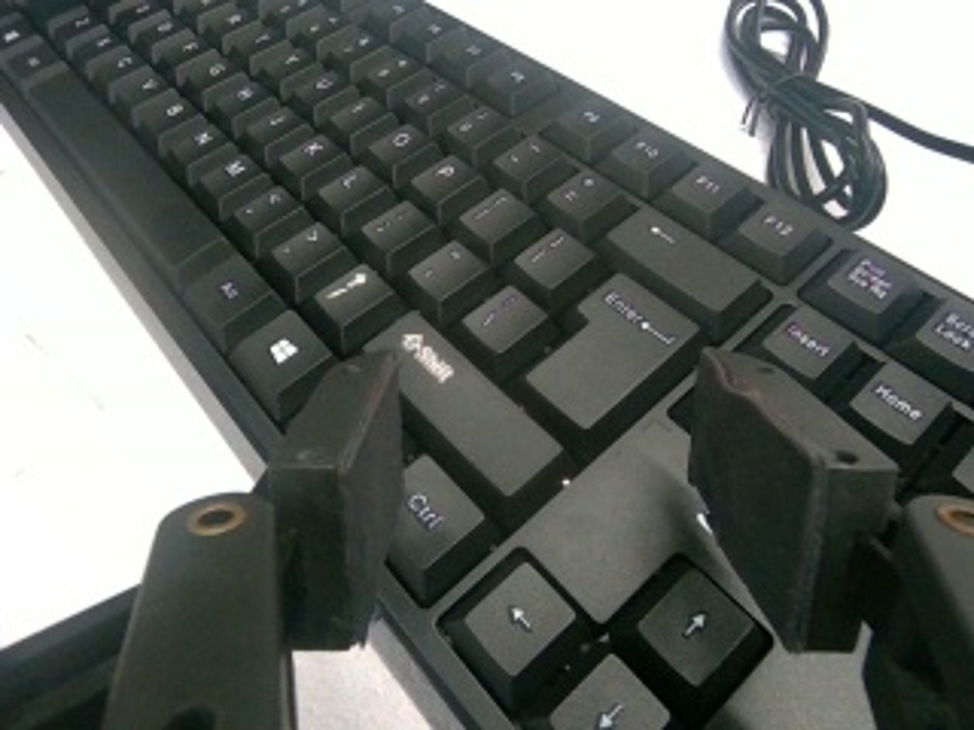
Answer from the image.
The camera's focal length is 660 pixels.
Where the Shift key @ [482, 439] currently is, that's where the keyboard @ [354, 187] should go; what's the move in the camera's left/right, up/down and forward/back directions? 0.032 meters to the right, 0.058 meters down and 0.041 meters back
one word, left or right: which side of the keyboard @ [354, 187] is the space bar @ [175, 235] on in the picture? left
From the space bar, is the Shift key down or up in the frame? down
